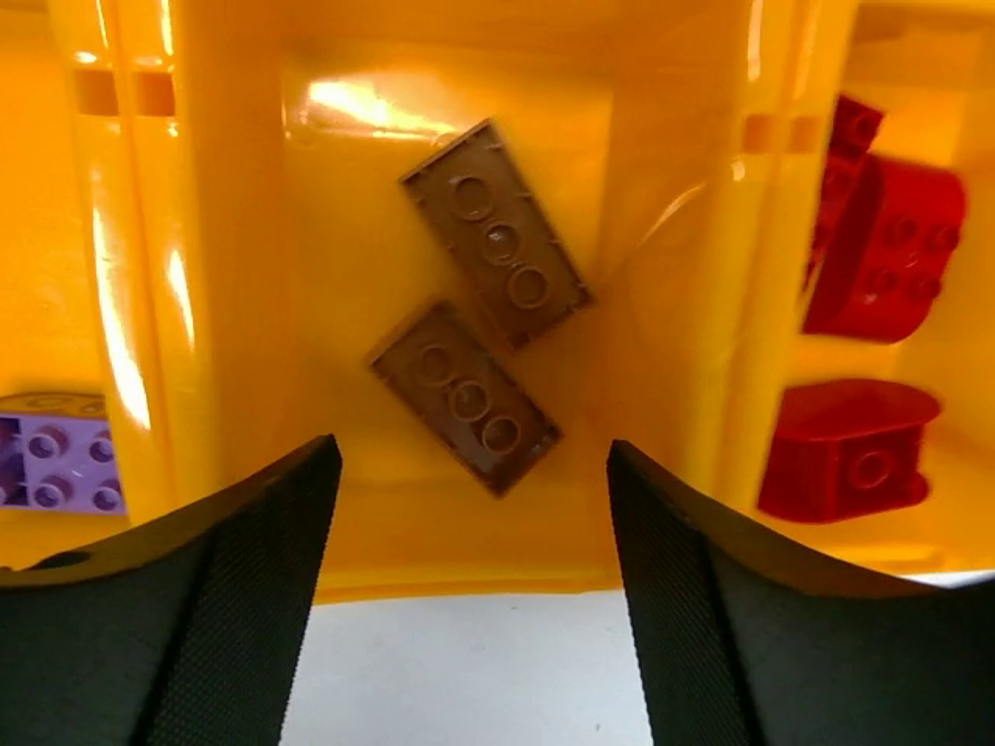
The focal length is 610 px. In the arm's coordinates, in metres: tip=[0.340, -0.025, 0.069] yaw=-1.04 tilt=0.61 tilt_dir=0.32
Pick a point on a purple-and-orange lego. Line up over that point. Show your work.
Purple-and-orange lego: at (56, 449)
Where the gripper would land: (455, 387)
Offset right in the image ≈ -0.116 m
Offset up in the image ≈ -0.011 m
Image right, in the arm's axes = (cos(yaw), sin(yaw)) = (cos(-1.04), sin(-1.04)) = (0.506, -0.862)
Image up, in the arm's axes = (-sin(yaw), cos(yaw)) = (0.862, 0.506)
Move = offset right * image right + offset up * image up = -0.116 * (0.506, -0.862) + (-0.011) * (0.862, 0.506) = (-0.068, 0.094) m
New position = tip + move = (0.340, -0.025) + (-0.068, 0.094) = (0.272, 0.069) m
Distance to move = sqrt((-0.068)^2 + 0.094^2) = 0.116 m
Lined up before moving (within 0.02 m)? 0.116 >= 0.02, so no
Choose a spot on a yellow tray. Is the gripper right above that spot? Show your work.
Yellow tray: at (215, 249)
Where the gripper would land: (455, 387)
Offset right in the image ≈ -0.052 m
Offset up in the image ≈ 0.049 m
Image right, in the arm's axes = (cos(yaw), sin(yaw)) = (cos(-1.04), sin(-1.04)) = (0.506, -0.862)
Image up, in the arm's axes = (-sin(yaw), cos(yaw)) = (0.862, 0.506)
Move = offset right * image right + offset up * image up = -0.052 * (0.506, -0.862) + 0.049 * (0.862, 0.506) = (0.016, 0.070) m
New position = tip + move = (0.340, -0.025) + (0.016, 0.070) = (0.356, 0.045) m
Distance to move = sqrt(0.016^2 + 0.070^2) = 0.072 m
Lined up (within 0.02 m)? 0.072 >= 0.02, so no
